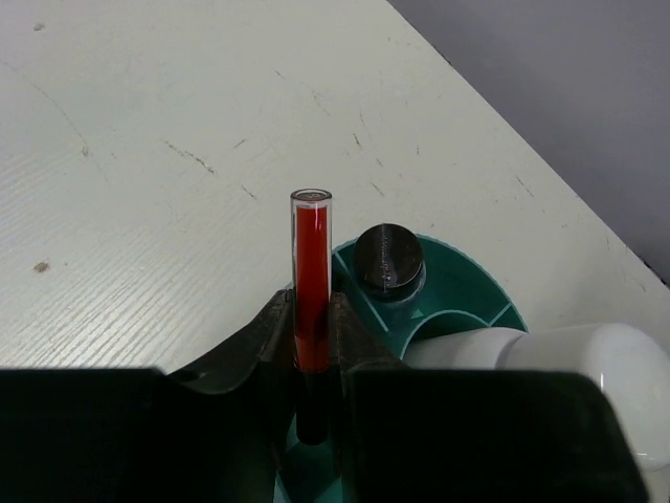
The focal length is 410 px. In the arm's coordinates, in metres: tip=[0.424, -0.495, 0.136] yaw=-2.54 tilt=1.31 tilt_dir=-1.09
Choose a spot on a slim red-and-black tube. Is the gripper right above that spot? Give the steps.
Slim red-and-black tube: pixel (311, 262)
Where the gripper would land: (312, 301)
Offset right in the picture: about -0.009 m
Offset up in the picture: about 0.007 m
Picture right, in the arm's axes = (cos(yaw), sin(yaw)) = (cos(-2.54), sin(-2.54)) = (-0.824, -0.566)
Picture up, in the arm's axes = (-sin(yaw), cos(yaw)) = (0.566, -0.824)
Move = offset right * picture right + offset up * picture up = -0.009 * (-0.824, -0.566) + 0.007 * (0.566, -0.824) = (0.011, -0.001) m
Goal = tip + move = (0.424, -0.495) + (0.011, -0.001) = (0.435, -0.496) m
Length of the move = sqrt(0.011^2 + (-0.001)^2) = 0.011 m
Lined up (within 0.02 m)? 0.011 < 0.02, so yes
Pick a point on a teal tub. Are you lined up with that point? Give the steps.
Teal tub: pixel (466, 299)
Where the gripper would land: (312, 301)
Offset right in the picture: about 0.103 m
Offset up in the picture: about 0.024 m
Picture right, in the arm's axes = (cos(yaw), sin(yaw)) = (cos(-2.54), sin(-2.54)) = (-0.824, -0.566)
Picture up, in the arm's axes = (-sin(yaw), cos(yaw)) = (0.566, -0.824)
Move = offset right * picture right + offset up * picture up = 0.103 * (-0.824, -0.566) + 0.024 * (0.566, -0.824) = (-0.071, -0.078) m
Goal = tip + move = (0.424, -0.495) + (-0.071, -0.078) = (0.353, -0.573) m
Length of the move = sqrt((-0.071)^2 + (-0.078)^2) = 0.105 m
Lined up (within 0.02 m)? 0.105 >= 0.02, so no
